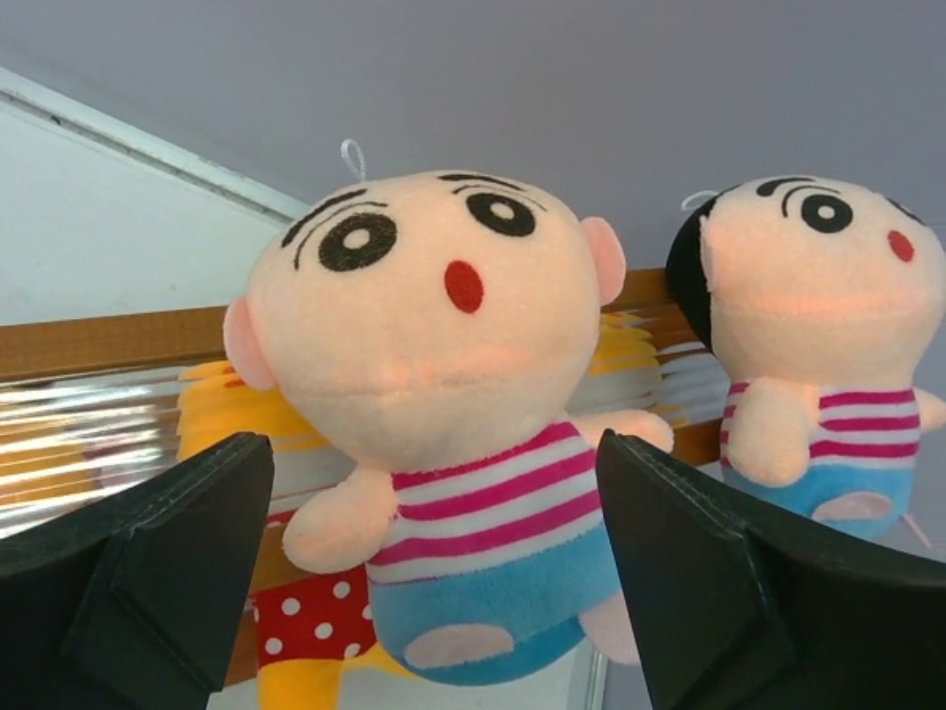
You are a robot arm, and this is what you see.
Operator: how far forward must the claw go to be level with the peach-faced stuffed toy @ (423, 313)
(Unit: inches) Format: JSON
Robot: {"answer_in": 1.4}
